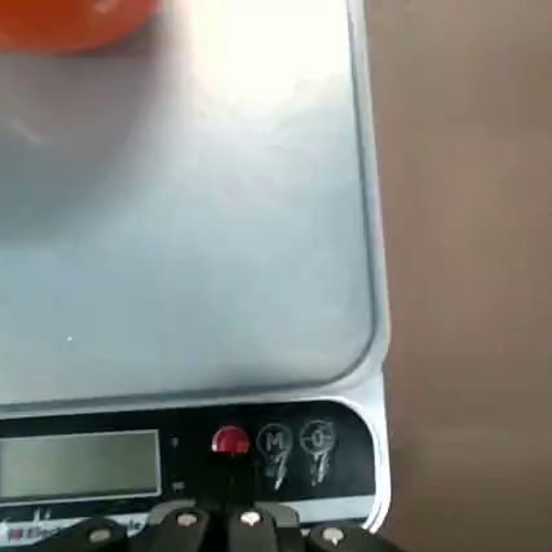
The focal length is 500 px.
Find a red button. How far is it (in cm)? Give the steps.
Position in the image: (229, 442)
Edge pixels: (212, 440), (248, 440)
Size in pixels = 248 - 212 = 36 px
Actual size ~ 1.2 cm
Depth = focal length * actual size / size in pixels = 500 * 1.2 / 36 = 16.7 cm
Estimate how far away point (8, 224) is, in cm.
14.6
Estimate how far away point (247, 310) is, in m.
0.151
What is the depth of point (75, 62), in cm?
15.1
